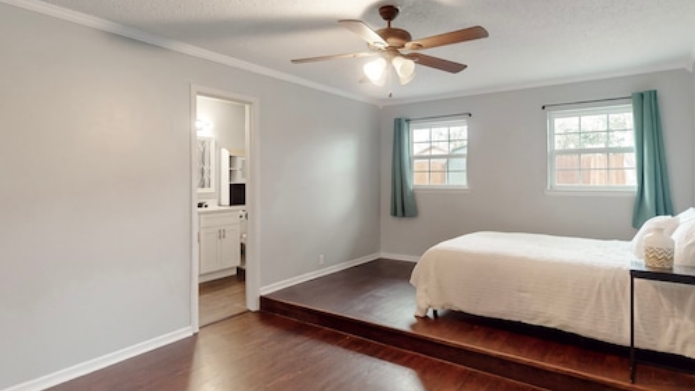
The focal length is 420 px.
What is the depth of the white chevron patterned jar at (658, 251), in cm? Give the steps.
Edges: (658, 228), (658, 270)
True size ≈ 24.5 cm
Apparent size = 270 − 228 = 42 px
Distance = focal length × true size ÷ apparent size = 420 × 24.5 ÷ 42 = 245.0 cm
